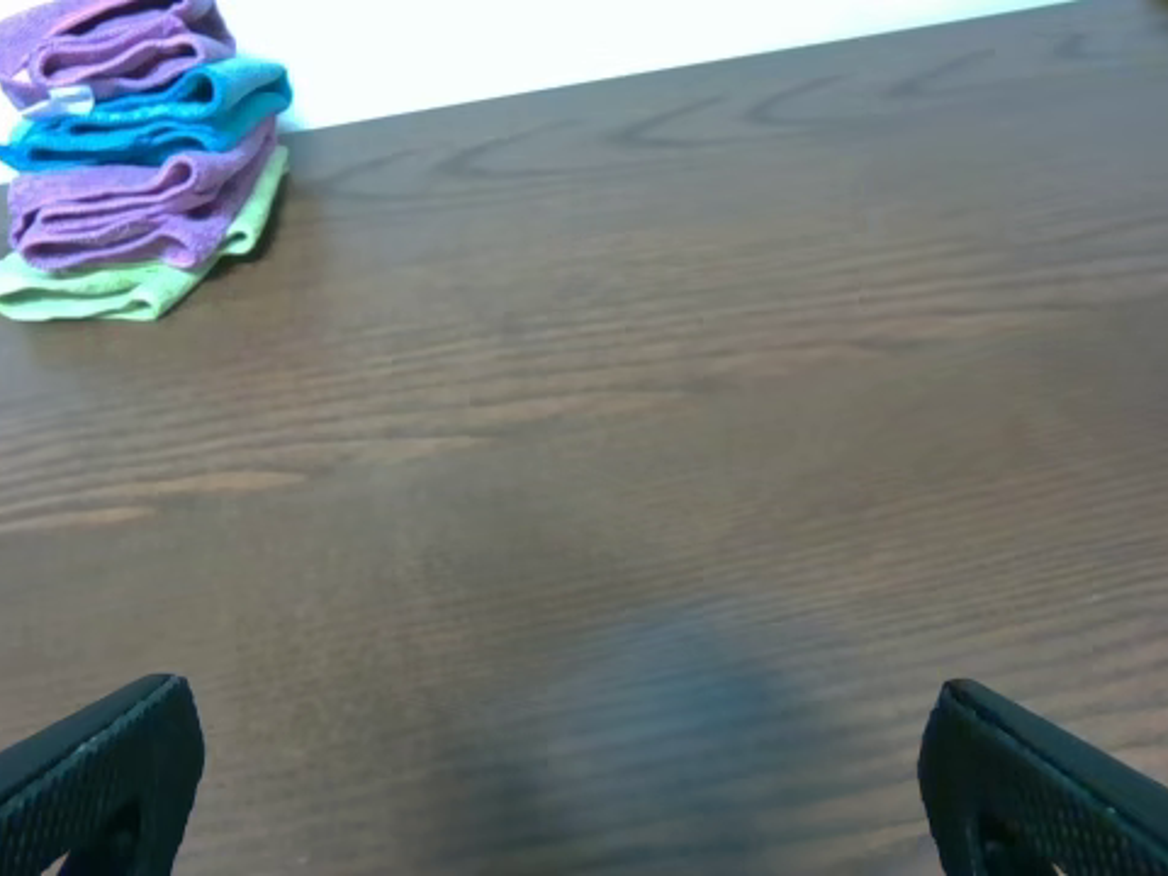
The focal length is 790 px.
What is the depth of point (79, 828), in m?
0.074
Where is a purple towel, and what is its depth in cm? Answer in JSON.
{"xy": [105, 215], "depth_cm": 39.7}
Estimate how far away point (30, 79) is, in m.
0.386
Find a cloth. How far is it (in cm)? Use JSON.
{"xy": [47, 147], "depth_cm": 40.1}
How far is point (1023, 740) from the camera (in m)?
0.077
